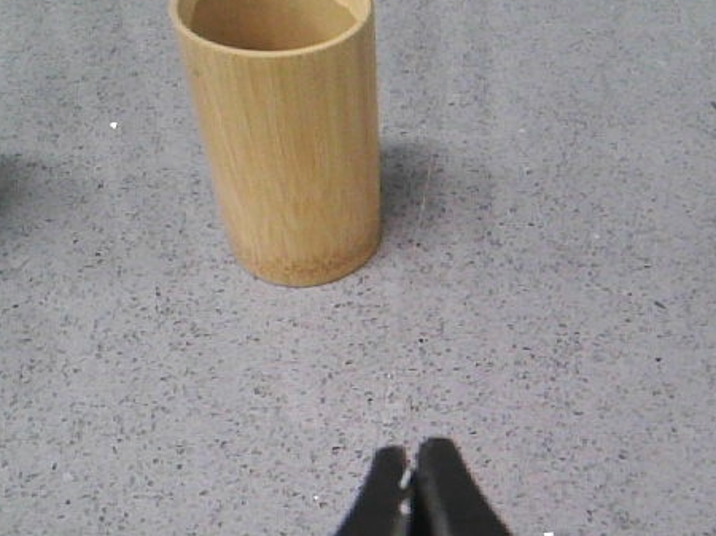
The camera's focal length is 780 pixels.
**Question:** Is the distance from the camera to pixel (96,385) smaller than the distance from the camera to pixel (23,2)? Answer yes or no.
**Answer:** yes

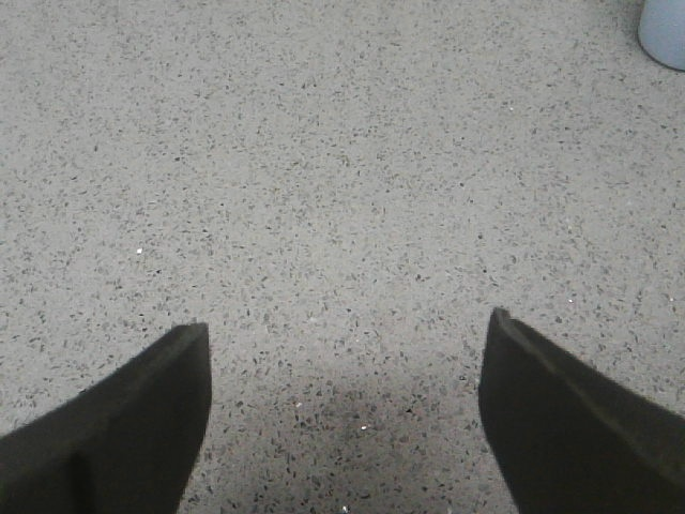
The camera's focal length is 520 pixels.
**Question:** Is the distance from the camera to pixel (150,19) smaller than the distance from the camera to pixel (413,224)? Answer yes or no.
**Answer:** no

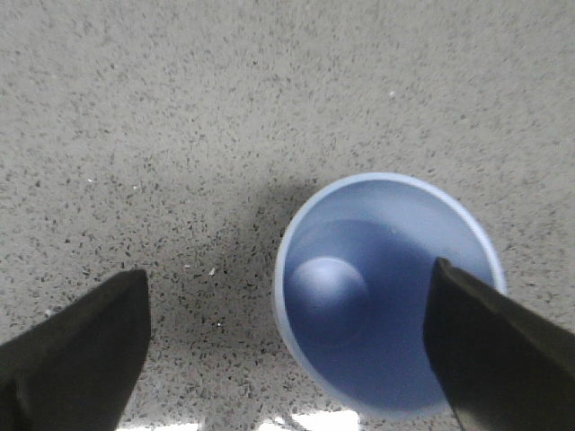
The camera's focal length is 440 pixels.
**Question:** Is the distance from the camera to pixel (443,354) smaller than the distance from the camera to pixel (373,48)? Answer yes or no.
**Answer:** yes

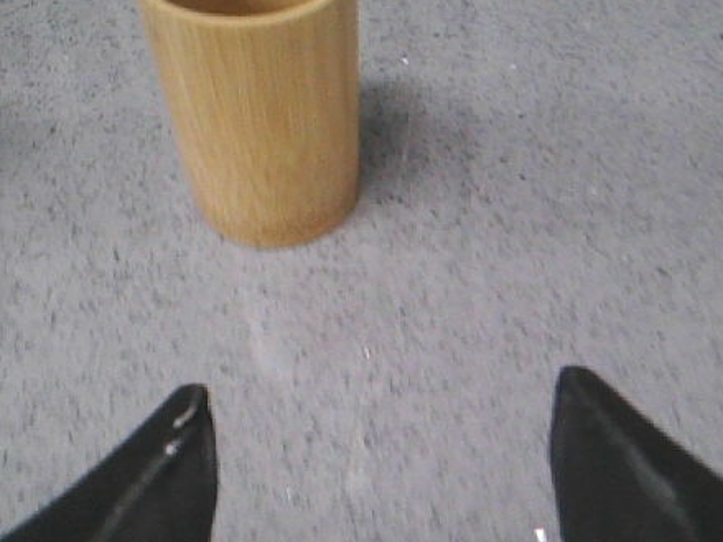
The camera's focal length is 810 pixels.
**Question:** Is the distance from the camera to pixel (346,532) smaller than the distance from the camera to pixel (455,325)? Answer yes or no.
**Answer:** yes

